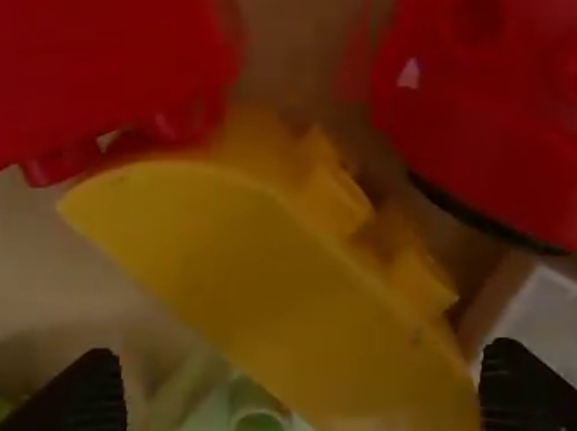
From this photo, how wide is the yellow block (cm)?
2.6
Depth estimate for the yellow block, please. Report lengths in cm.
7.9
